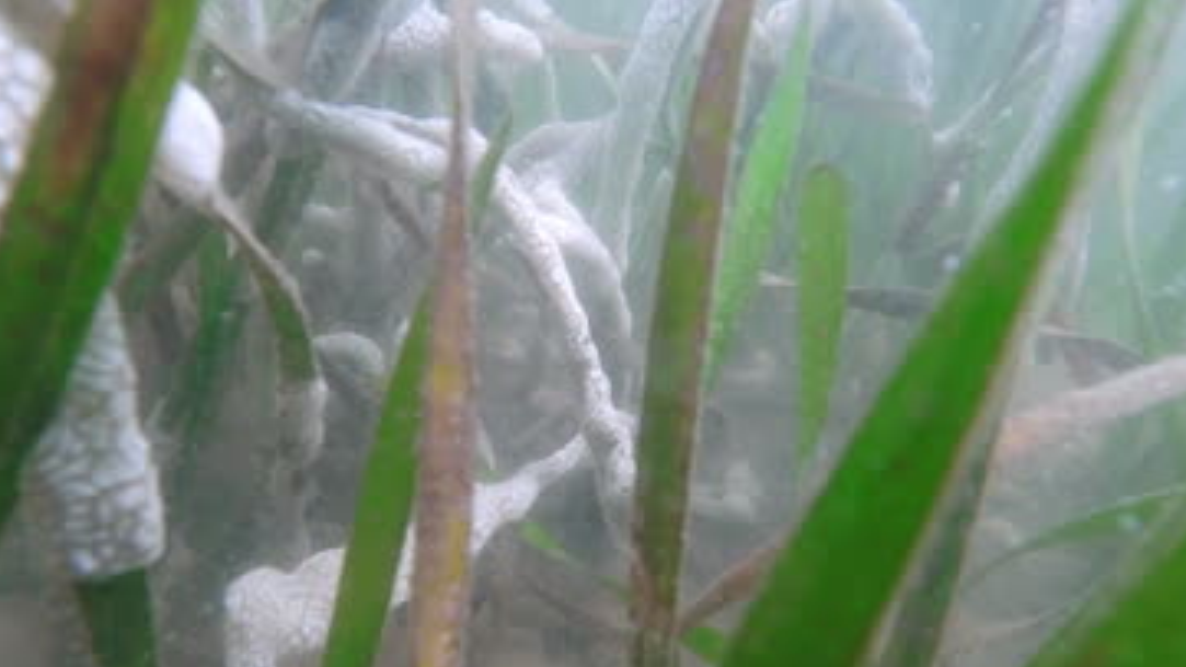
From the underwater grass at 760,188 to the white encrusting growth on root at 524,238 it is 5.3 cm.
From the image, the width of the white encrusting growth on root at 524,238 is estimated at 1.1 cm.
